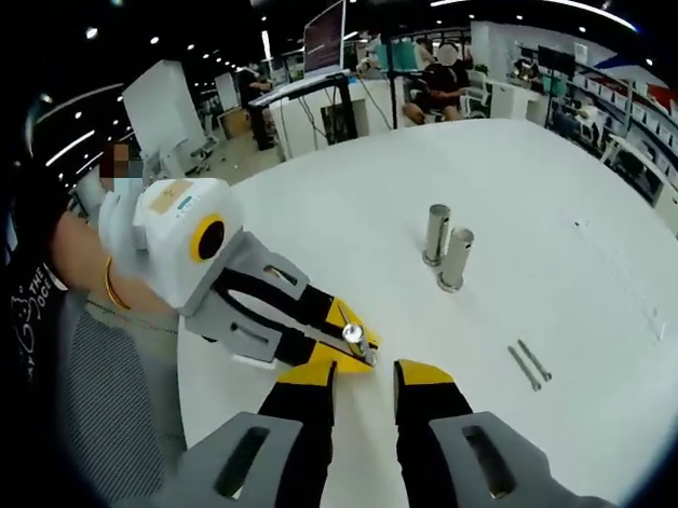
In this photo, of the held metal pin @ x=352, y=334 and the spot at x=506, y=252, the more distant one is the spot at x=506, y=252.
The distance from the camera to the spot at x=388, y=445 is 121 mm.
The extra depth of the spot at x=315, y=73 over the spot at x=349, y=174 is 186 mm.
